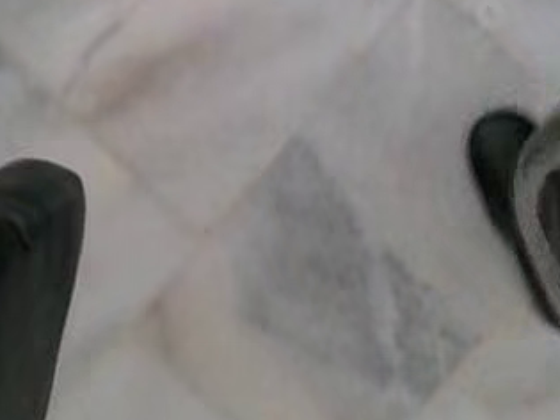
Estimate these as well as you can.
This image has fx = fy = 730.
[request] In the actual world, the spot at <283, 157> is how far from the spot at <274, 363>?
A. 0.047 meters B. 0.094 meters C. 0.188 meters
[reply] C
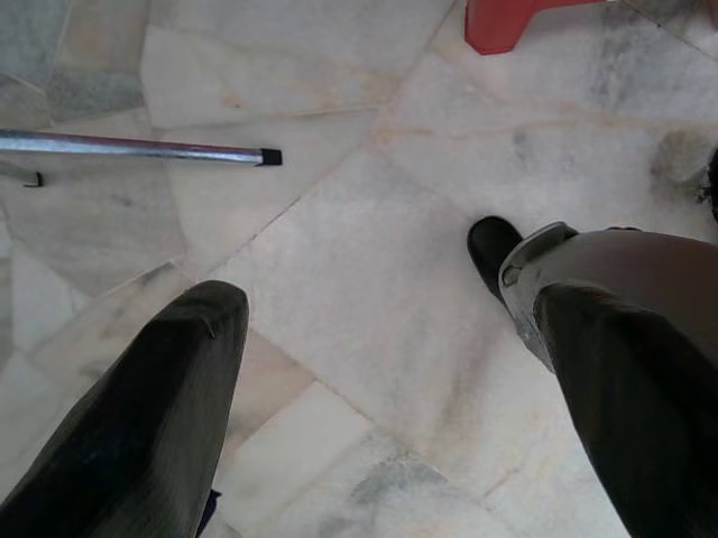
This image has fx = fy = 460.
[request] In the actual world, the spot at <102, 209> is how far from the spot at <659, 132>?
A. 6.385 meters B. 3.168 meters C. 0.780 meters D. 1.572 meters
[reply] C
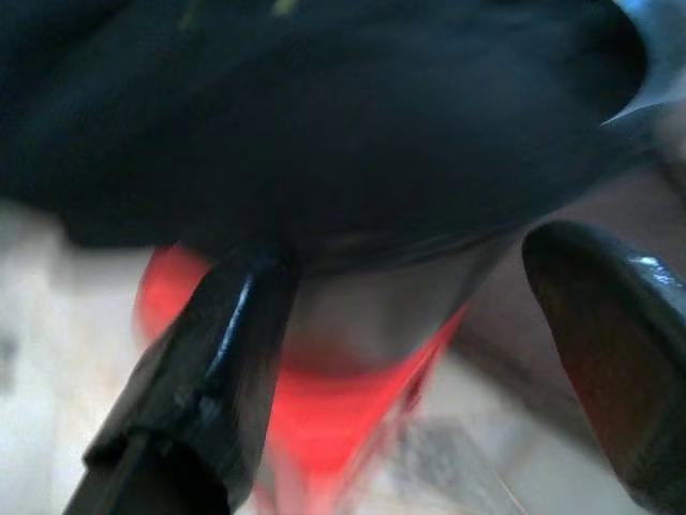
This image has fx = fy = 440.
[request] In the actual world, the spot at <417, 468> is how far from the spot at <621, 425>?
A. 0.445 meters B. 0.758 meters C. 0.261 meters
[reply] B
